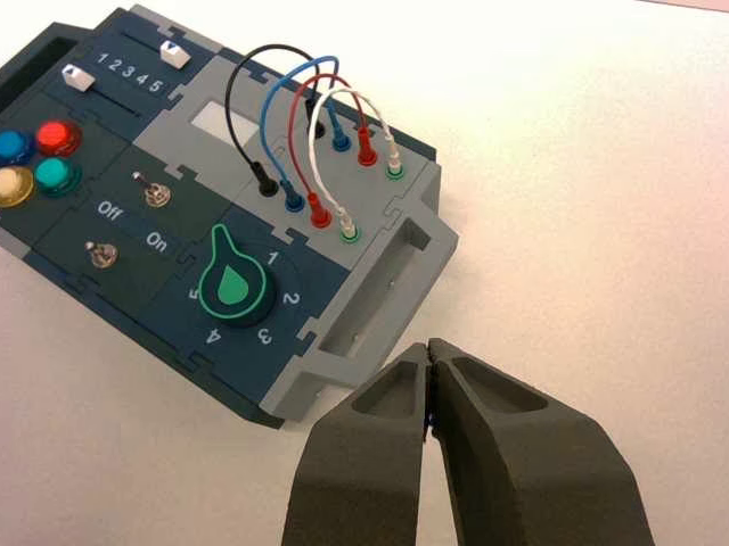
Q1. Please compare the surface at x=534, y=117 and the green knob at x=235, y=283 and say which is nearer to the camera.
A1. the green knob at x=235, y=283

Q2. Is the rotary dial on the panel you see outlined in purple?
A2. No, the rotary dial is outlined in green.

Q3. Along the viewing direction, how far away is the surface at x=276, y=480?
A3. 0.356 m

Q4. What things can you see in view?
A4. A control panel with cables, a dial, switches, sliders and buttons, a pale surface, and your gripper fingers

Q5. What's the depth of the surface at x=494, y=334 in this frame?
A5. 0.372 m

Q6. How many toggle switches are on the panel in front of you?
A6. Two toggle switches

